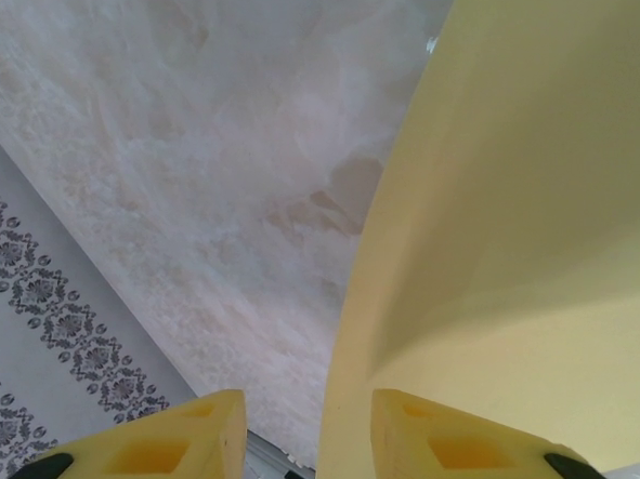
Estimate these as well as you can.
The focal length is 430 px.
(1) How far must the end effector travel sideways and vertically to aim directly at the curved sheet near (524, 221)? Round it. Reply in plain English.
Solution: For a straight-on approach to the curved sheet near (524, 221), shift the end effector 2 inches right and 1 inch up.
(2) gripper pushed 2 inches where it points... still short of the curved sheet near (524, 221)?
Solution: no
